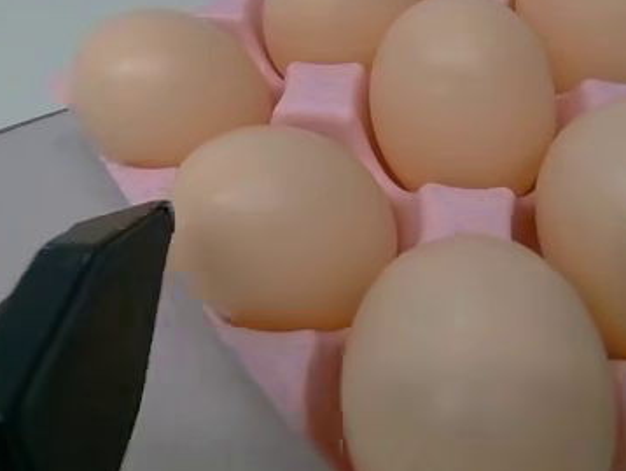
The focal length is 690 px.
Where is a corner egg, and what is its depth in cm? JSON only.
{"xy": [479, 403], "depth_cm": 8.5}
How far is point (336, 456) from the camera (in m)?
0.106
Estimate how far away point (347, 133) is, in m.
0.143
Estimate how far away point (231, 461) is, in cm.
12.5
